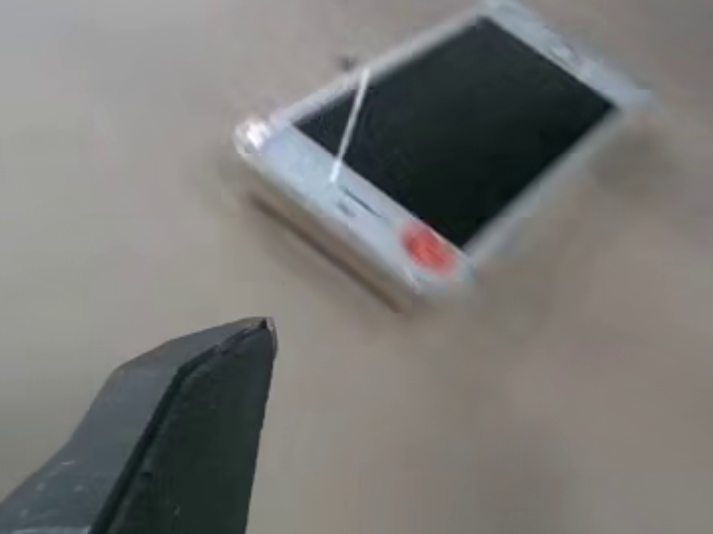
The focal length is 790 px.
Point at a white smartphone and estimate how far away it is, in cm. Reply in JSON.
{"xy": [411, 164], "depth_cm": 18.7}
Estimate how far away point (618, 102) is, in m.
0.236
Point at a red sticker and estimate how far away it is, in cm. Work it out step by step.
Position in the image: (429, 252)
Endpoints: (407, 231), (450, 269)
Size in the image = √((450 - 407)² + (269 - 231)²) = 57 px
Actual size ≈ 1.3 cm
Distance from the camera = focal length × actual size / size in the image = 790 × 1.3 / 57 = 18.0 cm
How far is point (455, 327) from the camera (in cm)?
16.8
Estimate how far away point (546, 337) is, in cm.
17.6
